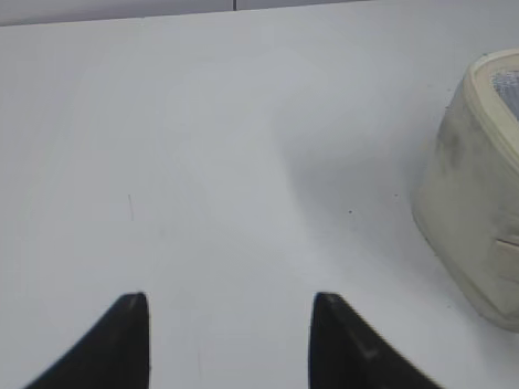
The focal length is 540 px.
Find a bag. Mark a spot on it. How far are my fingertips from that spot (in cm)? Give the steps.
Where the fingertips would meet: pixel (227, 345), depth ≈ 12.0 cm
Bag: pixel (493, 192), depth ≈ 34.9 cm
Ahead = object depth − fingertip depth = 34.9 − 12.0 = 22.9 cm
Right of the fingertips ≈ 17.4 cm
Down from the fingertips ≈ -3.0 cm
Total distance = √(ahead² + right² + down²) = √(22.9² + 17.4² + (-3.0)²) = 28.9 cm
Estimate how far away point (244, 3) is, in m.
0.758
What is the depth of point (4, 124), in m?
0.568
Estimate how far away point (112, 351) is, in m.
0.090
